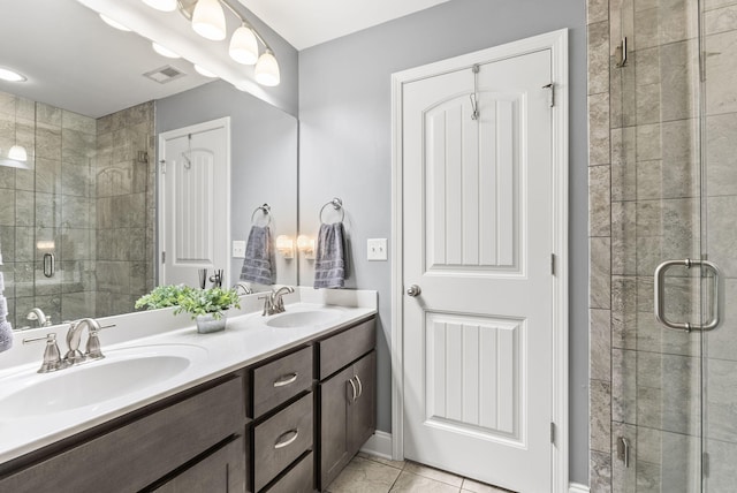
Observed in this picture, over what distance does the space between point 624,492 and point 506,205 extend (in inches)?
50.4

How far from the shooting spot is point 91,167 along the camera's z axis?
1.23 m

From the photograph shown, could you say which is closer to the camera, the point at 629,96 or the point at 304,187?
the point at 629,96

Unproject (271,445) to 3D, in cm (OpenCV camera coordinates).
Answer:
(-34, 70, 121)

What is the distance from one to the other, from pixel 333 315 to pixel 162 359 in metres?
0.88

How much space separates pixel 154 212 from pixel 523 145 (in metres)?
1.65

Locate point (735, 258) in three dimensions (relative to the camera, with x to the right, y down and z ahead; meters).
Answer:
(0.88, 0.03, 0.82)

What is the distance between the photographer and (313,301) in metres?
2.16

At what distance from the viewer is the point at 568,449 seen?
4.95ft

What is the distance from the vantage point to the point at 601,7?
1447 millimetres

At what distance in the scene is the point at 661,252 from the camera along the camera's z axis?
118 centimetres

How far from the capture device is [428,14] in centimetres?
182

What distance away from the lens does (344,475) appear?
5.76 ft

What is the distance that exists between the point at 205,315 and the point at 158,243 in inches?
14.4

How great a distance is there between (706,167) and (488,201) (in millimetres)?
809

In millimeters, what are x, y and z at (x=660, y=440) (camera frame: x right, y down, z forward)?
(1020, 678, 1204)

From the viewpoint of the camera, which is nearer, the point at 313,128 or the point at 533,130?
the point at 533,130

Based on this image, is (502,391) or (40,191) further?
(502,391)

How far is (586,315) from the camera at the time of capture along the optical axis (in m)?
1.48

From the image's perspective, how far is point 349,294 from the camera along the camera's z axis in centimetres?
202

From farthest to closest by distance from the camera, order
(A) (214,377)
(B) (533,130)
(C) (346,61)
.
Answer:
(C) (346,61)
(B) (533,130)
(A) (214,377)

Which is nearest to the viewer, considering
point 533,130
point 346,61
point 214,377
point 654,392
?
point 214,377

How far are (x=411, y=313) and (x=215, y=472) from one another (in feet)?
3.67
